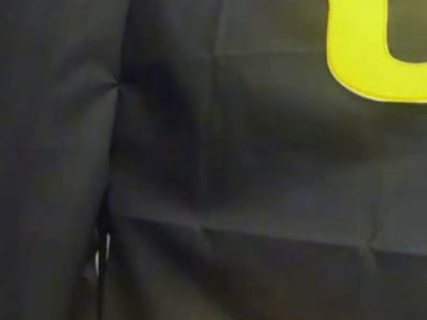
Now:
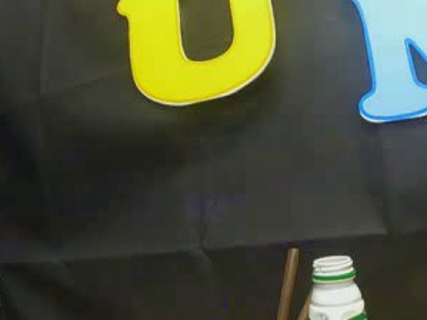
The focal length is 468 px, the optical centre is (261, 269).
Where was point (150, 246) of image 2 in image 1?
[313, 234]
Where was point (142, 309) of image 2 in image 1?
[281, 295]
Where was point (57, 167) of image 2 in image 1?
[221, 134]
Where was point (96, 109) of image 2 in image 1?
[276, 82]
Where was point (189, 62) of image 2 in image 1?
[392, 59]
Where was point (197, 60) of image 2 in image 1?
[402, 60]
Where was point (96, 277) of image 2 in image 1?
[240, 255]
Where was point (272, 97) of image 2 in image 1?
out of view
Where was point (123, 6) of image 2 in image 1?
out of view
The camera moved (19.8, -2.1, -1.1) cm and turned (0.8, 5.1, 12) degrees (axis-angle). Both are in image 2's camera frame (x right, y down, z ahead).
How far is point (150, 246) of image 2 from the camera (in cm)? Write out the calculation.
Same point in image 1: (313, 234)
Lens distortion: too large to triangulate
Estimated depth: about 80.1 cm
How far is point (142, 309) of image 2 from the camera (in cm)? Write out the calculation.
Same point in image 1: (281, 295)
Lens distortion: too large to triangulate
Estimated depth: about 83.4 cm
